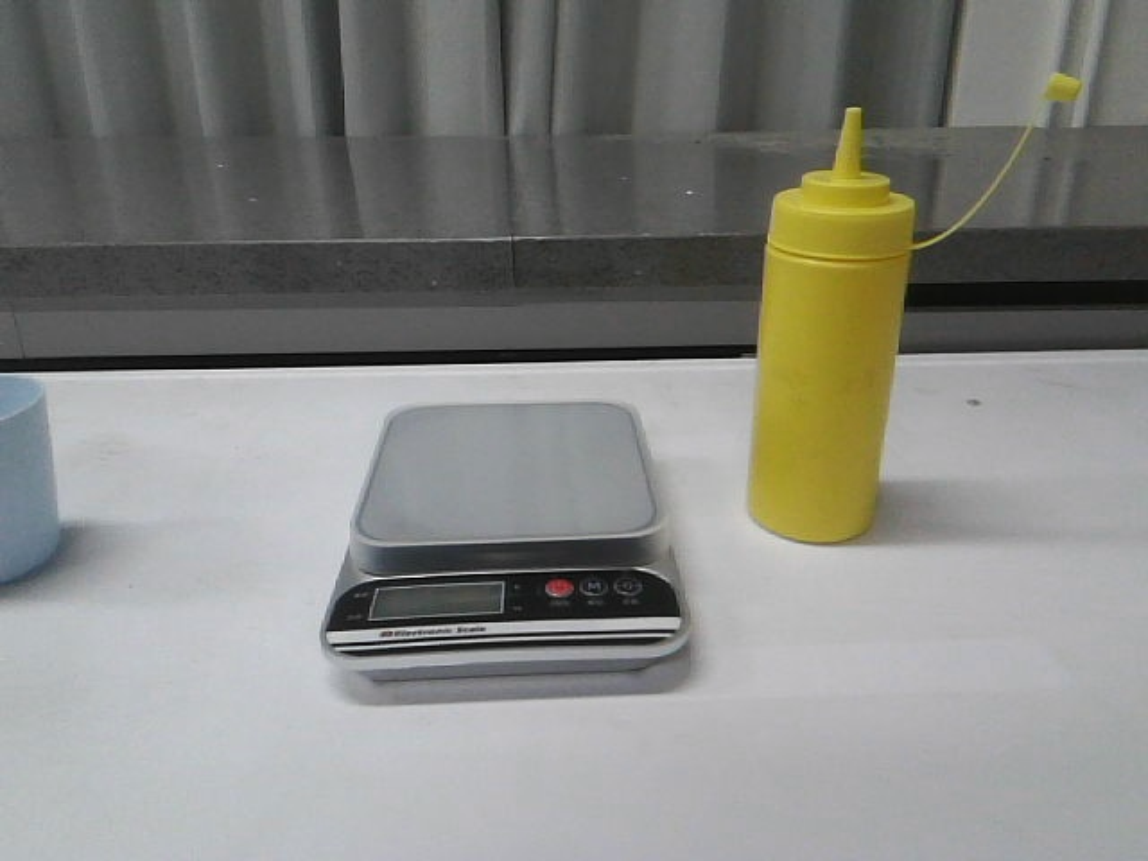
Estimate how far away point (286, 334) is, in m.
0.67
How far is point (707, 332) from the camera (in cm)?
67.4
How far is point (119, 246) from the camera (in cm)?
62.5
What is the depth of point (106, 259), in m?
0.63
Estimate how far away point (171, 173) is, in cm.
126.9
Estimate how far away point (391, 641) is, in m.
0.34
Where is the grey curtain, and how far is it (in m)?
(70, 69), 1.267 m
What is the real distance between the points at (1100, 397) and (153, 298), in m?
0.67
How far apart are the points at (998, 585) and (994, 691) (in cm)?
7.4
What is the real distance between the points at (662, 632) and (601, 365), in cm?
33.7
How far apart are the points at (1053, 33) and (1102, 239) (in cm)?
68.6
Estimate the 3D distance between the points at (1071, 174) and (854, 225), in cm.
104.6
